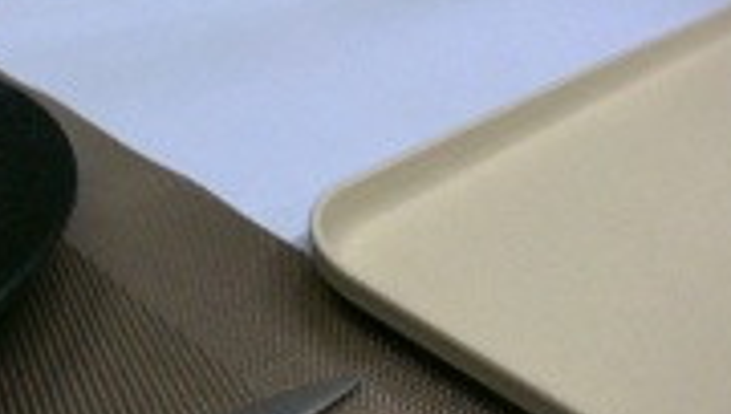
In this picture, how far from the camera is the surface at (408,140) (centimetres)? Roughly 32.9cm from the viewpoint.
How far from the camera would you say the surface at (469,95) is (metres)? Roughly 0.373m from the viewpoint.
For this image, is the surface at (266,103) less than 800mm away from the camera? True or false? True.
